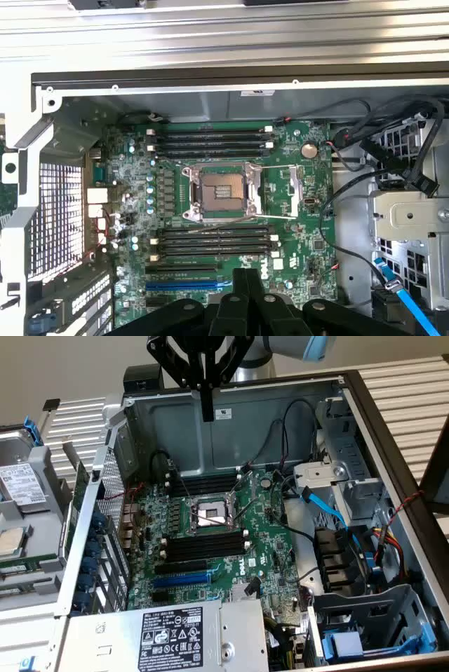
What's the distance to the CPU socket near 221,193 from the camera position in centimeters? Tell me briefly.
Answer:
35.6cm from the camera.
What's the distance to the spot at pixel 298,150 from the camera position in centimeters? Tell me briefly.
Answer:
35.9cm from the camera.
What's the distance to the spot at pixel 448,266 from the camera position in centimeters? Tell me briefly.
Answer:
27.0cm from the camera.
What's the distance to the spot at pixel 40,32 from the camera position in centimeters? Tell me briefly.
Answer:
38.6cm from the camera.
What's the distance to the spot at pixel 38,183 from the camera position in centimeters? Tell me briefly.
Answer:
22.2cm from the camera.
